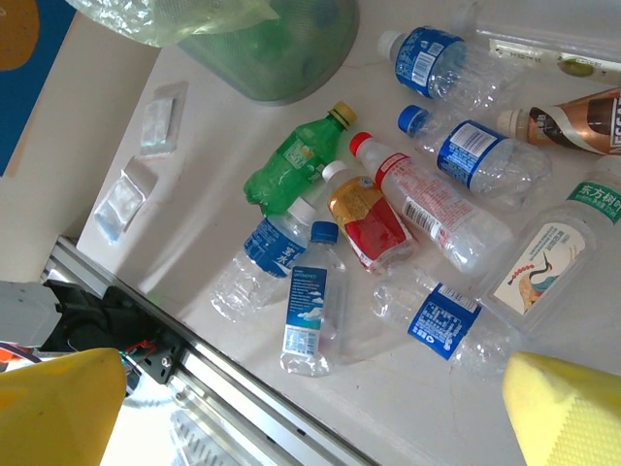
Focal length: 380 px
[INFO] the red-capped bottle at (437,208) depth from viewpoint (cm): 34.7
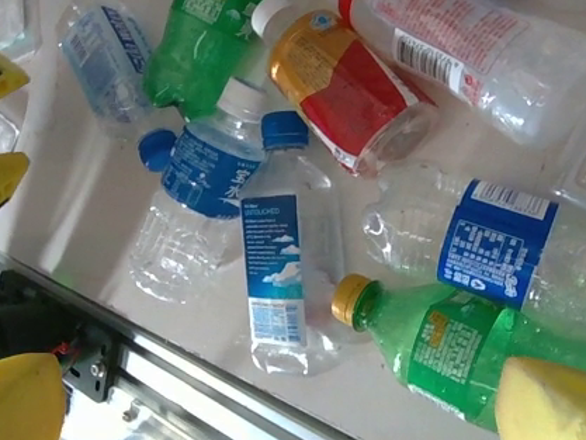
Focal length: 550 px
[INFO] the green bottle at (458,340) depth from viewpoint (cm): 27.2
